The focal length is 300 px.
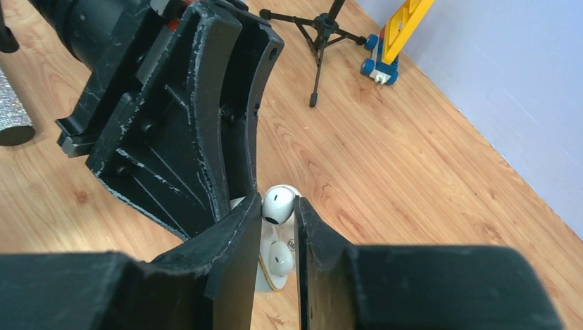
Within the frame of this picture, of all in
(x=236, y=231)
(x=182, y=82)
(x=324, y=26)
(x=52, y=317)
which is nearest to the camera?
(x=52, y=317)

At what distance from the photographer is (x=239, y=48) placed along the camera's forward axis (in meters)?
0.152

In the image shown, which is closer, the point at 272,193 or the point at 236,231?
the point at 236,231

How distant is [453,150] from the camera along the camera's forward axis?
1.752ft

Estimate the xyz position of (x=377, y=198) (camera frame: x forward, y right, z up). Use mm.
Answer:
(452, 128, -49)

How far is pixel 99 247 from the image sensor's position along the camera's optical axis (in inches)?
12.78

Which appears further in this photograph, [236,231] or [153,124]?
[153,124]

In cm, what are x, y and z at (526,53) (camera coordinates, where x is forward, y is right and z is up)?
(45.7, 35.6, 17.0)

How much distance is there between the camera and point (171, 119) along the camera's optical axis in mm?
137

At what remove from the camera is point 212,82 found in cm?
12.3

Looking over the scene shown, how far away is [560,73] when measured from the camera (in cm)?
44.0

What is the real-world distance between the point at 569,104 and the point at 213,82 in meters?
0.558

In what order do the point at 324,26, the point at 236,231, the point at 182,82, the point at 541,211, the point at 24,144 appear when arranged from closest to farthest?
1. the point at 236,231
2. the point at 182,82
3. the point at 24,144
4. the point at 324,26
5. the point at 541,211

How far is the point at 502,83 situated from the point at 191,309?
1.974 ft

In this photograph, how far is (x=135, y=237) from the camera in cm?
33.9

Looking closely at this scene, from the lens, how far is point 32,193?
1.069 feet

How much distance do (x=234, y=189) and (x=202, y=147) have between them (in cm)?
4.9

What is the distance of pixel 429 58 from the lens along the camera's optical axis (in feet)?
1.867

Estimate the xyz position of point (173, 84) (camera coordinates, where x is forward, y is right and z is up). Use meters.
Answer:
(0.124, -0.049, 0.033)

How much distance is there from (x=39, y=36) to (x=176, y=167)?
1.363 feet

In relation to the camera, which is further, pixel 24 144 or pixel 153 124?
pixel 24 144

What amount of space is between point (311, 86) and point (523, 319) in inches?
19.33

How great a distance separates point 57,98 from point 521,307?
0.476 metres
